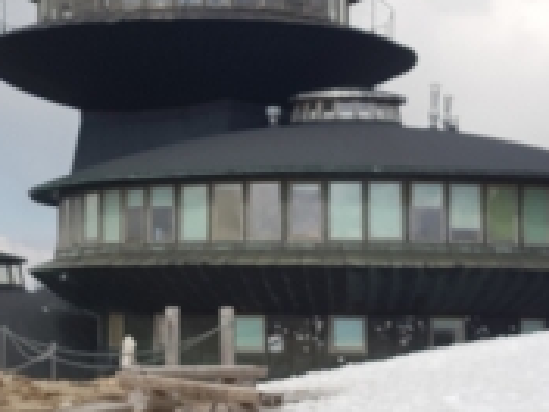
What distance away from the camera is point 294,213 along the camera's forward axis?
30117 mm

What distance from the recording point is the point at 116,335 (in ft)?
110

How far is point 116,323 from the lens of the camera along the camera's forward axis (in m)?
33.7

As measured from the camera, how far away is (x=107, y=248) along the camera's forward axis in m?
32.0

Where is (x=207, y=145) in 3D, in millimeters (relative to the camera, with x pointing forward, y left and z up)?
(33218, 1835, 1638)

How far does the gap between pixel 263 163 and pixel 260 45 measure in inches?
335

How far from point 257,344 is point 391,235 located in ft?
14.2

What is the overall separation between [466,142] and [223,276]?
763cm

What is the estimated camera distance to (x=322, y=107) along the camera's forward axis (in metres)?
36.5

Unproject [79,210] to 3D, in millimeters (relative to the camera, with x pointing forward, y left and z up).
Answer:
(33572, 5381, -136)

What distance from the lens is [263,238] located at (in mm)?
30083

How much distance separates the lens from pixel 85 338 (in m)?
36.3

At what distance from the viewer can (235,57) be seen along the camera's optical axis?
124 ft

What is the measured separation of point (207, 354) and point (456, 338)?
6.10 m

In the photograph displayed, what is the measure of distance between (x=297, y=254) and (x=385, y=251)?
80.4 inches

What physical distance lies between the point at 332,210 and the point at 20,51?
43.8 feet

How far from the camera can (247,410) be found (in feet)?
58.8

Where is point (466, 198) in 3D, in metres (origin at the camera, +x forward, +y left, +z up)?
(30.42, -4.55, 0.19)
